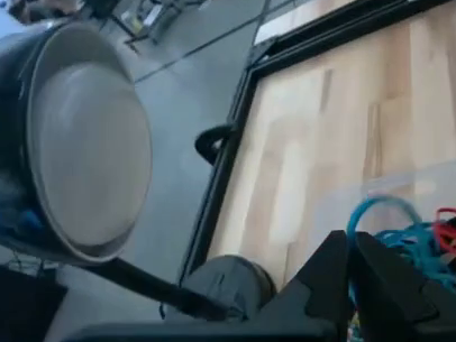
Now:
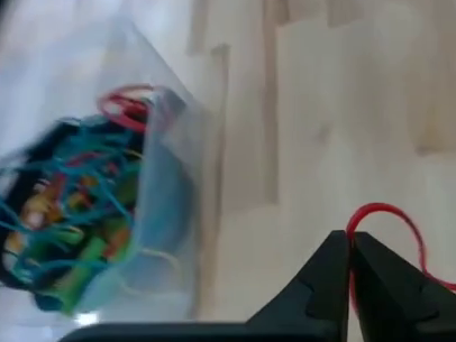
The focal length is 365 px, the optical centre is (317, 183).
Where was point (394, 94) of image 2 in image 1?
out of view
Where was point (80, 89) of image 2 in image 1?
[344, 193]
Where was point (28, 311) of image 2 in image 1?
out of view
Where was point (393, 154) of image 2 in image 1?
out of view
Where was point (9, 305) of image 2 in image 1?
out of view
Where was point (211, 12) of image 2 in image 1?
out of view
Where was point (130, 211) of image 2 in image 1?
out of view
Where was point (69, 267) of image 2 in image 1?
out of view
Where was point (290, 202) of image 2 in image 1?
out of view
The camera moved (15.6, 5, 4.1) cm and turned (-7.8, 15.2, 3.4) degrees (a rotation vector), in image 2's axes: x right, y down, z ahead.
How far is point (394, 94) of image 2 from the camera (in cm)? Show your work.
In image 1: out of view, so can't triangulate
Depth by eye ~ 23.3 cm
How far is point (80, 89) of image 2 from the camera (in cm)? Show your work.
In image 1: (344, 193)
Lens distortion: small
Without the rotation = (344, 193) rotated by (7.8, -15.2, -3.4) degrees = (245, 144)
Parallax in x = 245 - 80 = 165 px
Pixels from centre = 245 - 317 = -72 px
Depth = (focal length * move right - pixels from centre * move ahead) / parallax = (365 * 15.6 - (-72) * 4.1) / 165 = (5694 - (-295.2)) / 165 = 5989.2 / 165 = 36.3 cm
